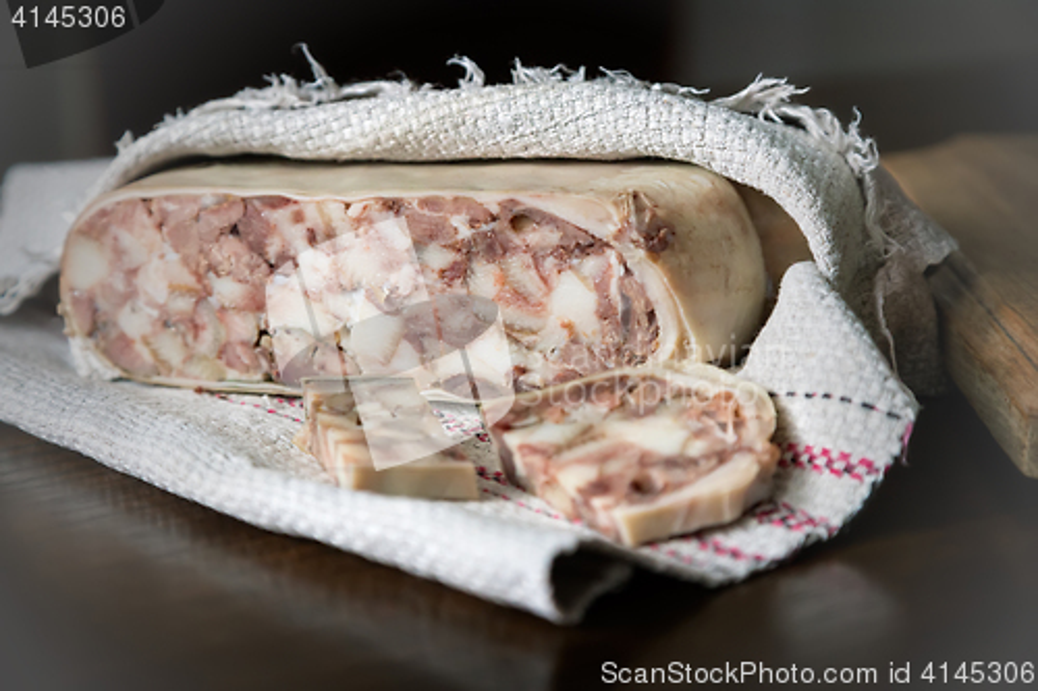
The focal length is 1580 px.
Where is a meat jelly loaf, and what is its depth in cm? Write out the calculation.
Pixel: (403, 254)
Endpoints: (61, 285), (758, 260)
Size in the image = sqrt((758 - 61)**2 + (285 - 260)**2) = 697 px
True size ~ 18.0 cm
Depth = focal length * true size / size in the image = 1580 * 18.0 / 697 = 40.8 cm
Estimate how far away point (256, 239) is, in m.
0.420
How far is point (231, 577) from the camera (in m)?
0.332
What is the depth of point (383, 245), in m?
0.408
